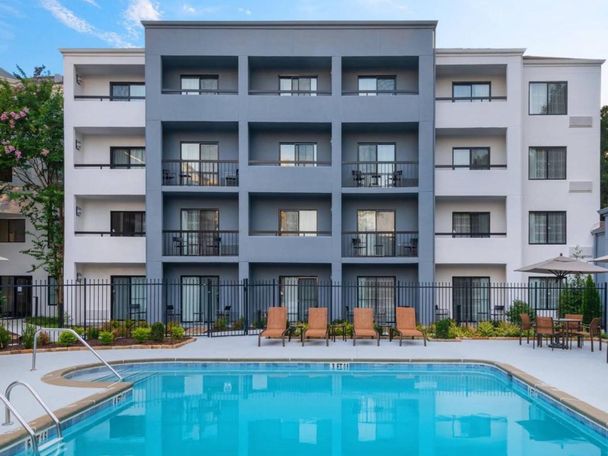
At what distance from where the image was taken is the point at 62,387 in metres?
9.91

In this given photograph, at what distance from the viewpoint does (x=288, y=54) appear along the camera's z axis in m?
20.5

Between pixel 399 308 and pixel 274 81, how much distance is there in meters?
11.7

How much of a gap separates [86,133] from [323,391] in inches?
703

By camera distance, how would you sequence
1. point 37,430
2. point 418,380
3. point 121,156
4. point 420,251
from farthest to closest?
point 121,156
point 420,251
point 418,380
point 37,430

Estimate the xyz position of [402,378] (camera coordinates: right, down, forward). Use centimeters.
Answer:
(232, 351, 1149)

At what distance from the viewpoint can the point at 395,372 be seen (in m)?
12.1

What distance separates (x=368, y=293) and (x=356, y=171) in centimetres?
524

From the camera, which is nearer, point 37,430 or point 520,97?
point 37,430

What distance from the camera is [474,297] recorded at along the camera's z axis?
20919 millimetres

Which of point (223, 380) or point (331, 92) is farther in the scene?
point (331, 92)

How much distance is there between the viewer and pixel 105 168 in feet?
74.2

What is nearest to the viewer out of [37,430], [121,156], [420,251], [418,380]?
[37,430]

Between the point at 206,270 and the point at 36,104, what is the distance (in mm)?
10927

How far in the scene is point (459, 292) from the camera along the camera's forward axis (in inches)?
824

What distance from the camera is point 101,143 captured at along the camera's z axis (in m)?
23.2

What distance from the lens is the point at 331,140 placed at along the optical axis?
2093 cm

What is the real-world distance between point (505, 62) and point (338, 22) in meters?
7.24

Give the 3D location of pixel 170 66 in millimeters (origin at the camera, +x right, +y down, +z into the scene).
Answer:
(-5730, -7045, 22236)

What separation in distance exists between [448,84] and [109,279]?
17.3 meters

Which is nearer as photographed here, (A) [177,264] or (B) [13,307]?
(A) [177,264]

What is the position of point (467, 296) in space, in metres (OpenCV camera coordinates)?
(7.07, 2.94, 20.93)

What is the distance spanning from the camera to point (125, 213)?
2306cm
